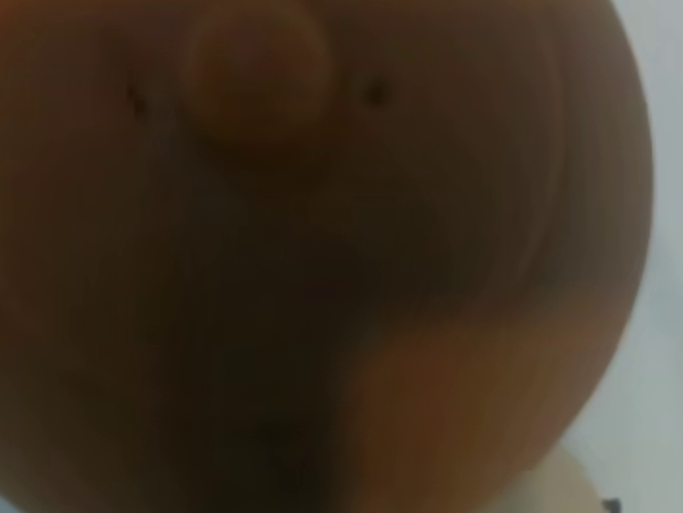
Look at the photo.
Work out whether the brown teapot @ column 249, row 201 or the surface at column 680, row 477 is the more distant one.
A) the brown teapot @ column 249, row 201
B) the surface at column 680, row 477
B
